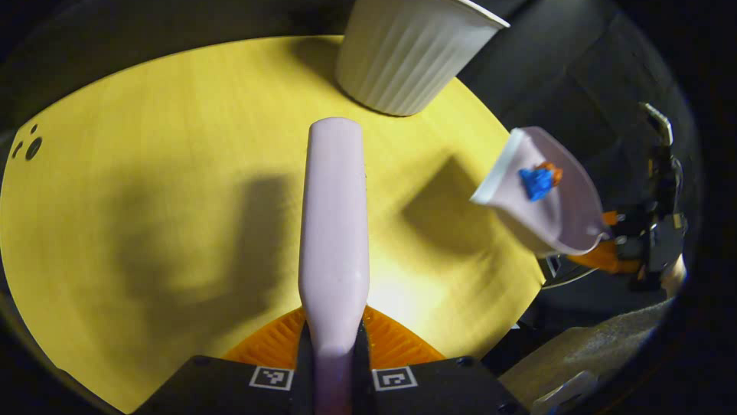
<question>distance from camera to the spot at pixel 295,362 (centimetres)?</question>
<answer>Approximately 7.7 cm.</answer>
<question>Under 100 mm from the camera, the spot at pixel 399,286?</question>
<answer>No.</answer>
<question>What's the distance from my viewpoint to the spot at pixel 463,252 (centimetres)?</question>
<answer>Approximately 27.8 cm.</answer>
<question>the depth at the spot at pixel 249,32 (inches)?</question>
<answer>Approximately 10.2 in.</answer>
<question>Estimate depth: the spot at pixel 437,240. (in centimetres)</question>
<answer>Approximately 26.9 cm.</answer>
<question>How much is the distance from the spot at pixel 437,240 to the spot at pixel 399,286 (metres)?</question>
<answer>Approximately 0.075 m.</answer>
